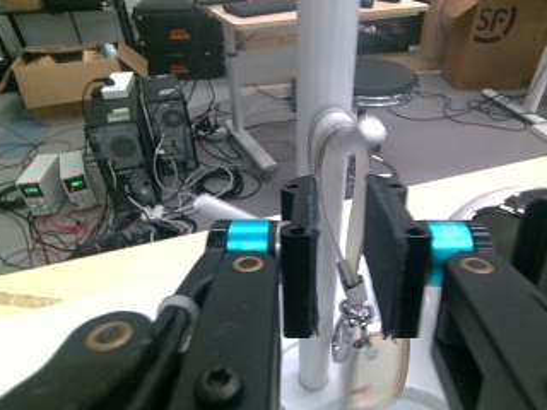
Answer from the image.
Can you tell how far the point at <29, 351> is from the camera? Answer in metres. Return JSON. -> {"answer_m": 0.291}
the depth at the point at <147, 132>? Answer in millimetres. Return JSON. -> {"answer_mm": 1436}
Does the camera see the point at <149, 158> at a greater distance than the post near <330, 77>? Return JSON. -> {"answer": true}
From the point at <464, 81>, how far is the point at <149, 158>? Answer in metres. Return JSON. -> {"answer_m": 2.055}
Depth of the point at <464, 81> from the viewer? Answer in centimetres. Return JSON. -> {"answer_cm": 234.0}
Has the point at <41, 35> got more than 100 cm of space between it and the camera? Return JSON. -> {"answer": true}
